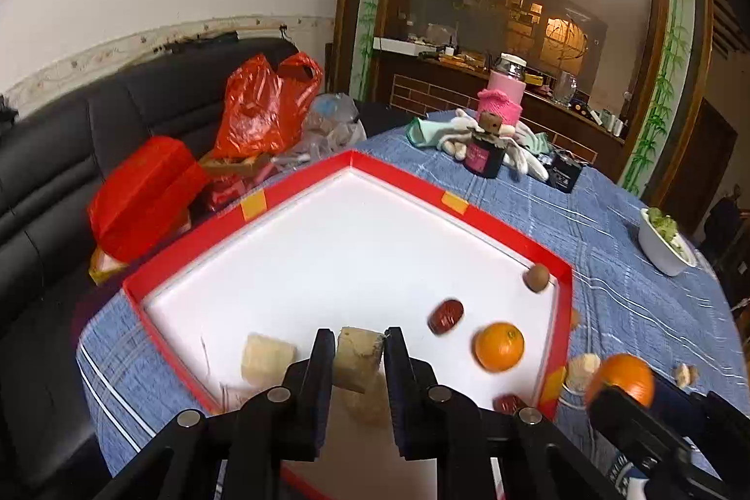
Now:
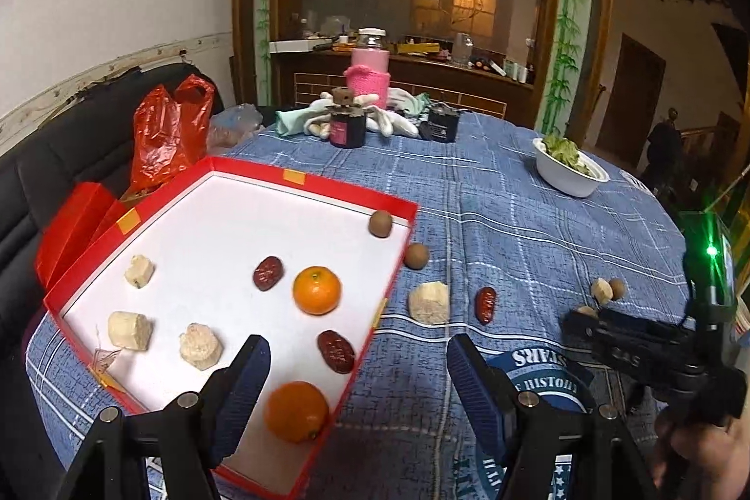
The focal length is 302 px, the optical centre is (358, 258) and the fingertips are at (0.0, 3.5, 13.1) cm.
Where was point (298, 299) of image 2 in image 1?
[481, 353]
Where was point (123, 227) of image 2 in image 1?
[246, 211]
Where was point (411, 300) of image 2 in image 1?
[571, 368]
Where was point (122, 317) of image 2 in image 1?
[269, 346]
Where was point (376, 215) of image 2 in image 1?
[537, 269]
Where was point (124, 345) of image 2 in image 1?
[266, 385]
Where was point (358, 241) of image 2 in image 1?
[517, 293]
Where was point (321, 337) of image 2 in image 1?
[500, 399]
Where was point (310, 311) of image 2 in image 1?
[489, 368]
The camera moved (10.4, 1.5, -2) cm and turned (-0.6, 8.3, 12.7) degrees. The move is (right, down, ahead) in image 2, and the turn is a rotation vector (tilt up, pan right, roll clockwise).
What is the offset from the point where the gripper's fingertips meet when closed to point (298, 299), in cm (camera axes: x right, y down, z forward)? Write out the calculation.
Same point in image 1: (481, 353)
Lens distortion: too large to triangulate
Estimated depth ≈ 19.5 cm
Right of the camera = (x - centre x) * depth / focal length = (298 - 358) * 19.5 / 302 = -3.9 cm
Down from the camera = (y - centre y) * depth / focal length = (299 - 258) * 19.5 / 302 = 2.6 cm
From the fingertips = (right, down, depth) - fingertips = (-3.9, 2.6, 19.5) - (0.0, 3.5, 13.1) = (-3.9, -0.9, 6.4) cm
Would the fingertips close on that exact spot? no
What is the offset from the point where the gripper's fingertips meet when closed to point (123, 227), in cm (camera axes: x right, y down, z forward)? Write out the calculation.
Same point in image 1: (246, 211)
Lens distortion: too large to triangulate
Estimated depth ≈ 23.0 cm
Right of the camera ≈ -23.1 cm
Down from the camera ≈ -3.0 cm
From the fingertips = (right, down, depth) - fingertips = (-23.1, -3.0, 23.0) - (0.0, 3.5, 13.1) = (-23.1, -6.5, 9.9) cm
Would the fingertips close on that exact spot? no
